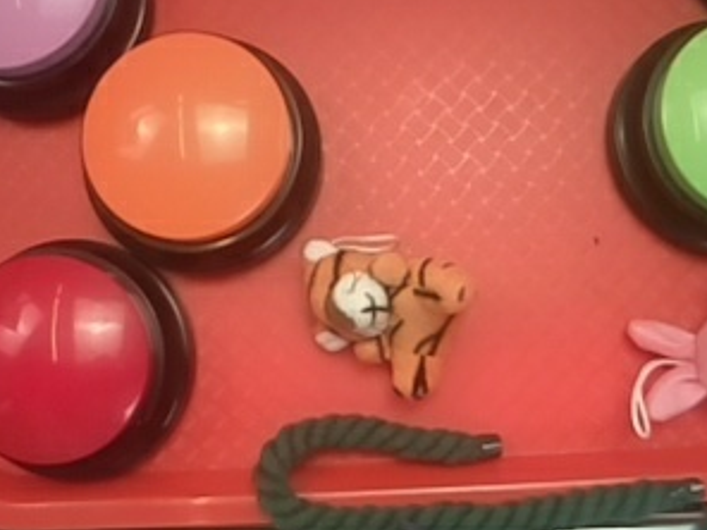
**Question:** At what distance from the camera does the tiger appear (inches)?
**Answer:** 10.4 in

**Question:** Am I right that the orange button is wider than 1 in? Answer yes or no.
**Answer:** yes

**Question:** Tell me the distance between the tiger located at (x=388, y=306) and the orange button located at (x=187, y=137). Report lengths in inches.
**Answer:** 3.4 in

